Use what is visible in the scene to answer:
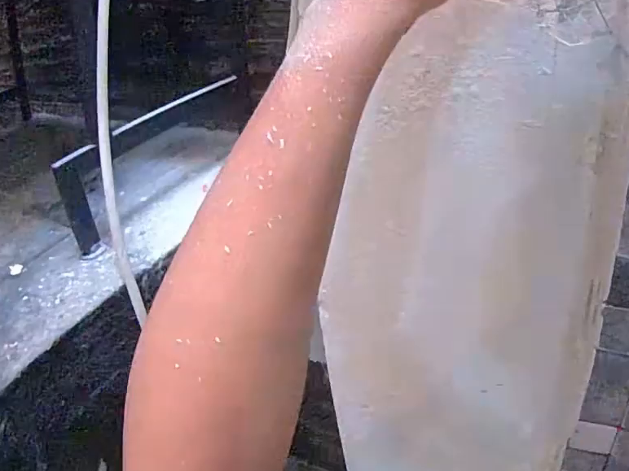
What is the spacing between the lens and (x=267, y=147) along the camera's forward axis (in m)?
0.182

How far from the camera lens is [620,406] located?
0.334m

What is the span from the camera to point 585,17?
0.832 feet

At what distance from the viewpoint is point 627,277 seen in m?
0.293

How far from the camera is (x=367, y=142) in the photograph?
379 mm

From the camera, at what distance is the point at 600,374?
0.335 metres

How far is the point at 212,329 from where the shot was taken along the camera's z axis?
0.580ft
